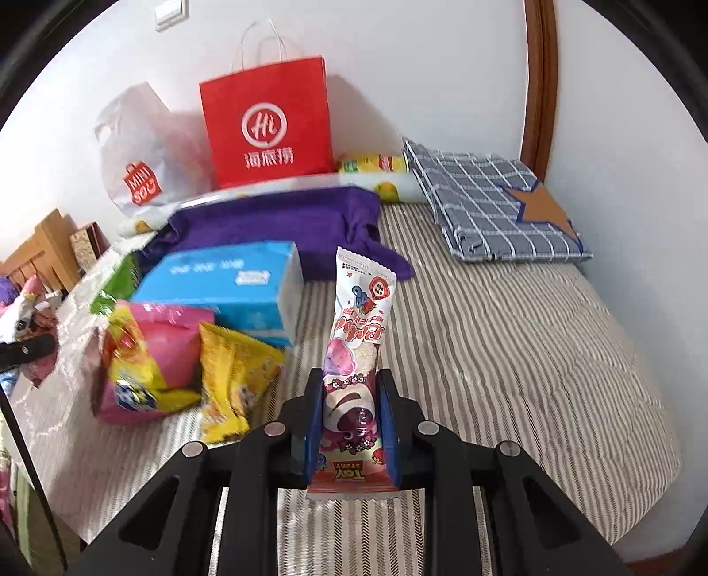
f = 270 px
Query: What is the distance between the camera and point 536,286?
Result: 275mm
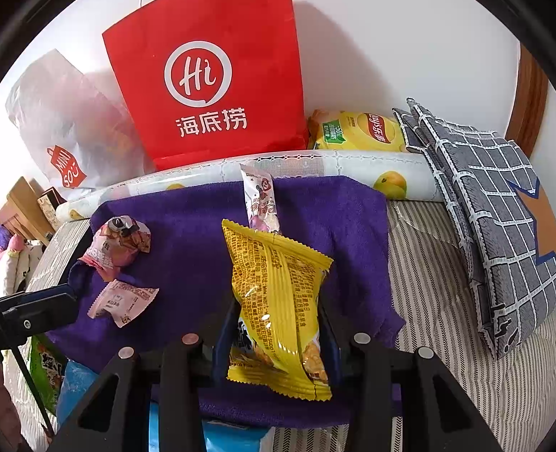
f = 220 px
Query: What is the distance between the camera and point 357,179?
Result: 216mm
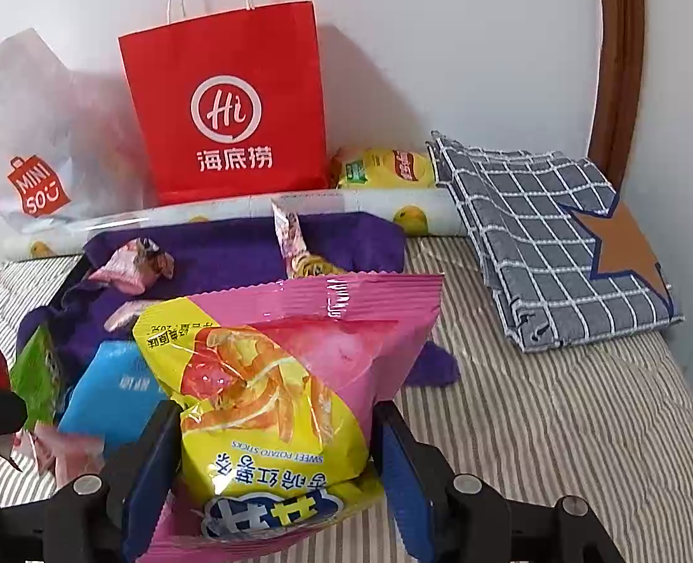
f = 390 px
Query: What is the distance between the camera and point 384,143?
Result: 558mm
